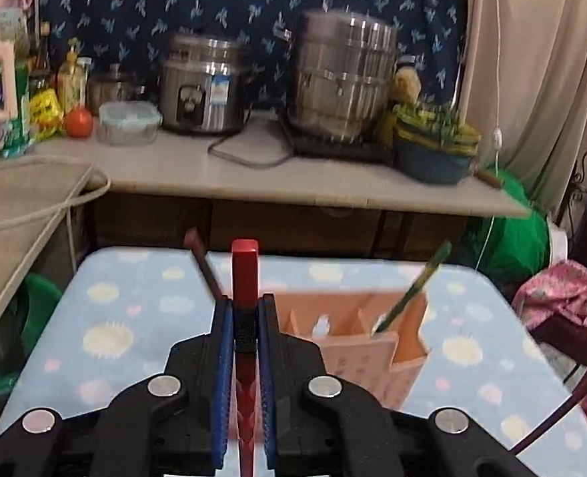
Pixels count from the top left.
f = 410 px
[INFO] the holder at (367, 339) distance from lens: 31.1 cm
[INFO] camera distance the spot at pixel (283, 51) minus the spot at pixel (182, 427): 115.1 cm
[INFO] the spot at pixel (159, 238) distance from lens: 94.4 cm
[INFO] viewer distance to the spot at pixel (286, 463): 6.6 cm
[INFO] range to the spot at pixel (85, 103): 105.2 cm
